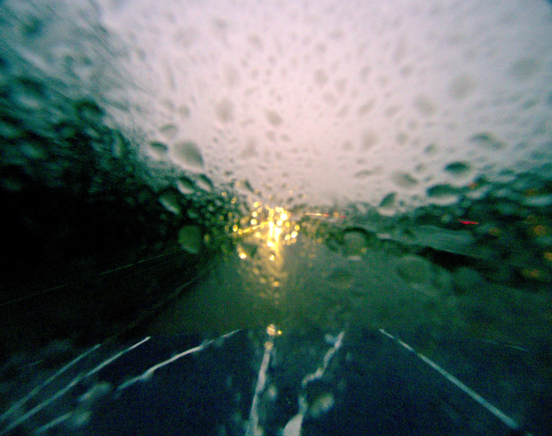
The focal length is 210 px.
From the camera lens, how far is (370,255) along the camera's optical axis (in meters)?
10.3

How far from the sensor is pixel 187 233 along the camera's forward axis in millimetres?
20661

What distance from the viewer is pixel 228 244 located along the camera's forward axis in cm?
1428

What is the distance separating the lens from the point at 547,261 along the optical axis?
328 inches

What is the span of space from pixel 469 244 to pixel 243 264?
49.4 feet

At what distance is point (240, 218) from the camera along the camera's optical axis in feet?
236

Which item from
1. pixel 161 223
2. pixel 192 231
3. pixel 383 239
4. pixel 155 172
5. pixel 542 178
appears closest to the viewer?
pixel 383 239

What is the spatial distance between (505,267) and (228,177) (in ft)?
189

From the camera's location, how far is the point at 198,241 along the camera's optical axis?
17884 mm

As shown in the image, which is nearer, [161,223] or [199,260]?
[199,260]

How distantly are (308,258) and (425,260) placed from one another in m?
4.64

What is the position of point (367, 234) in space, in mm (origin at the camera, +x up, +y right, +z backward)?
(-1283, 7146, -16622)

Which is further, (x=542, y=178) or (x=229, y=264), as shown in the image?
(x=542, y=178)

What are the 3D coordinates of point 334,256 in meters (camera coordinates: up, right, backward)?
(-1.86, 2.79, -10.14)

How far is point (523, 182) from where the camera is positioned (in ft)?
129

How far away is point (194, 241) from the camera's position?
17867 mm

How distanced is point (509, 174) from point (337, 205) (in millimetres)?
42944

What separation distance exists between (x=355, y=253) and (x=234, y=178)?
178 feet

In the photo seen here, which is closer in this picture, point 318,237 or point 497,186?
point 318,237

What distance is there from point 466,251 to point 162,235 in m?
18.9

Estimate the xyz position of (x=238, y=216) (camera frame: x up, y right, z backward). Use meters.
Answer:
(0.44, -12.37, -67.88)

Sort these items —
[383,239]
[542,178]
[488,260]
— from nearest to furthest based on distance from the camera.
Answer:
[488,260] < [383,239] < [542,178]

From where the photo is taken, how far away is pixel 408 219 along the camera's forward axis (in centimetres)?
4769
